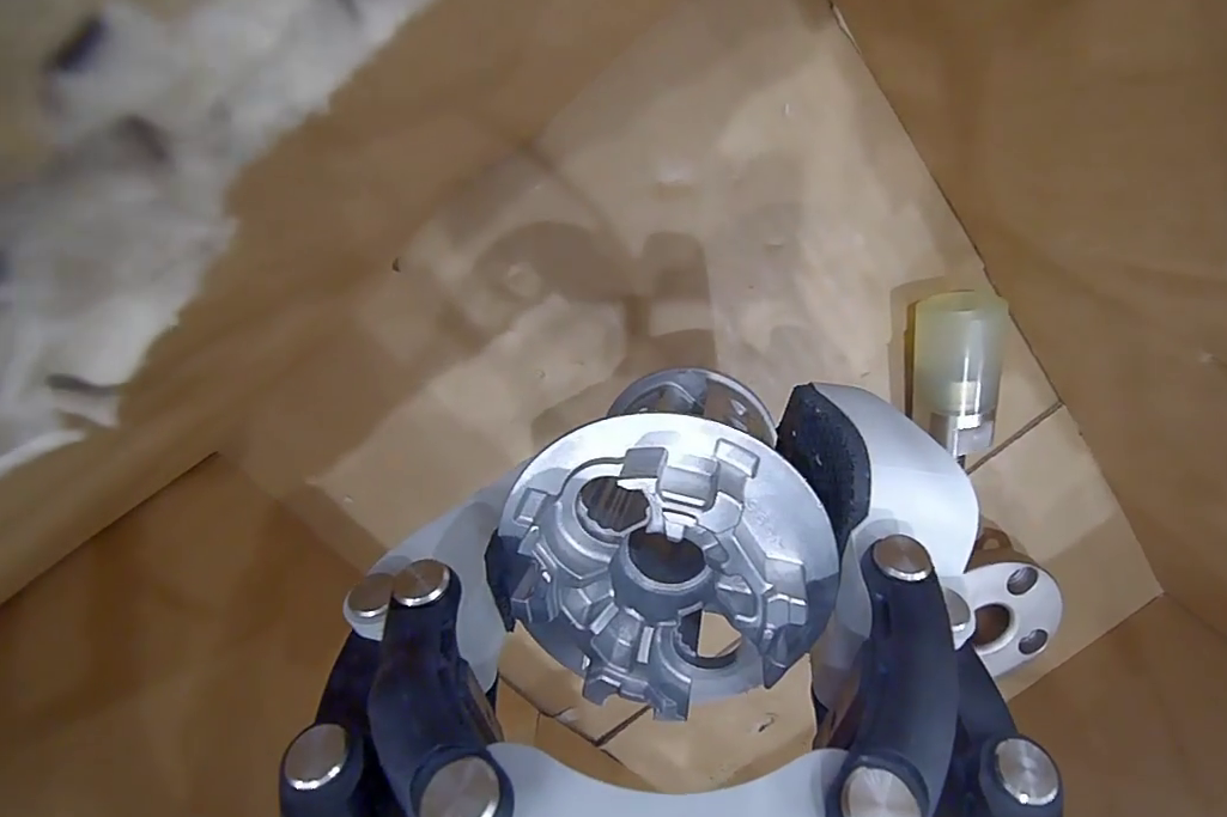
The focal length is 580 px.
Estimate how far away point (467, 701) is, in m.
0.072
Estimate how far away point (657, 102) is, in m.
0.151
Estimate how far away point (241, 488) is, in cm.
16.7
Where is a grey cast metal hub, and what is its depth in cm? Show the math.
Location: (637, 524)
Opposite edges: (560, 439), (777, 679)
Size in pixels = √((777 - 560)² + (679 - 439)²) = 324 px
Real size ≈ 5.4 cm
Depth = focal length × real size / size in pixels = 580 × 5.4 / 324 = 9.7 cm
